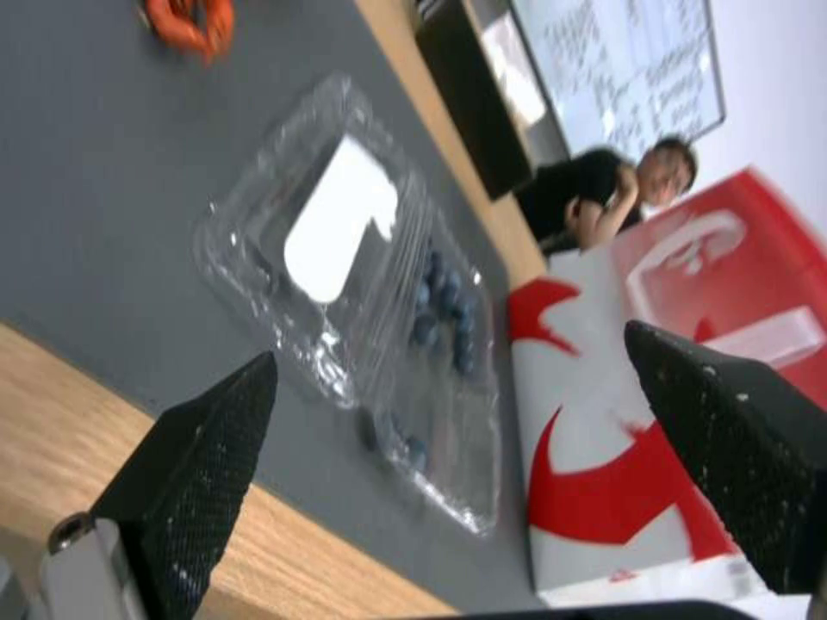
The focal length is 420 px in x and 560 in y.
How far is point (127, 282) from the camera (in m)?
0.155
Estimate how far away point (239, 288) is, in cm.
19.8
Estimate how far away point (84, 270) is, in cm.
14.4
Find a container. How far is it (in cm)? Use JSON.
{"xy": [362, 301], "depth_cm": 27.8}
